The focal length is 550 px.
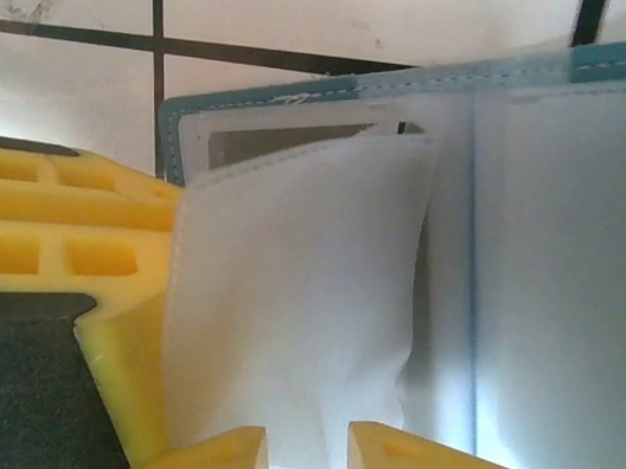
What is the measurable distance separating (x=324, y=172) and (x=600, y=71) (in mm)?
47

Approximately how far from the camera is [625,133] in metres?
0.087

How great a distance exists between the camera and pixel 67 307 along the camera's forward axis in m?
0.064

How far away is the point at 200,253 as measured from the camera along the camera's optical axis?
0.079m

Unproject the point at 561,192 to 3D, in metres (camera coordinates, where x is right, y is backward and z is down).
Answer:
(0.041, -0.092, -0.007)

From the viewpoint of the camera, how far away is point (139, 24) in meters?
0.144

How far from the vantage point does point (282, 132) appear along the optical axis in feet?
0.418

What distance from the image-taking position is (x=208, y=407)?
3.27 inches

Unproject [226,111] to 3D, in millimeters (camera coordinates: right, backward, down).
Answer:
(-21, -135, -30)

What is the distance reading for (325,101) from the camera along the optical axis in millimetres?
119

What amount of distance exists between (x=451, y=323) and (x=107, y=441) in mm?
67

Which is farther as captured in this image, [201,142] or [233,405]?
[201,142]

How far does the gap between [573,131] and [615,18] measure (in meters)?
0.018

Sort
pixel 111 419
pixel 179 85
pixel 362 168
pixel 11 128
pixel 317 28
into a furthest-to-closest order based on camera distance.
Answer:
1. pixel 11 128
2. pixel 179 85
3. pixel 317 28
4. pixel 362 168
5. pixel 111 419

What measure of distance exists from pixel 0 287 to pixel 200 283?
0.085 feet

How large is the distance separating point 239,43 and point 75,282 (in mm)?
78

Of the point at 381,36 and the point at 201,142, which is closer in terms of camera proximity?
the point at 381,36

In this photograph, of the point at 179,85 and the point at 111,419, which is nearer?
the point at 111,419

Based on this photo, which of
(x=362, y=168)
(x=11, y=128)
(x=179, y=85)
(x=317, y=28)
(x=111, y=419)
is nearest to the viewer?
(x=111, y=419)

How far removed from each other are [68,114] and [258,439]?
0.431ft

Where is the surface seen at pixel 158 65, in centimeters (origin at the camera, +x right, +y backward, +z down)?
(-4.1, -14.4, -4.4)

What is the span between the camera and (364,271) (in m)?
0.099

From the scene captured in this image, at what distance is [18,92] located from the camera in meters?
0.183
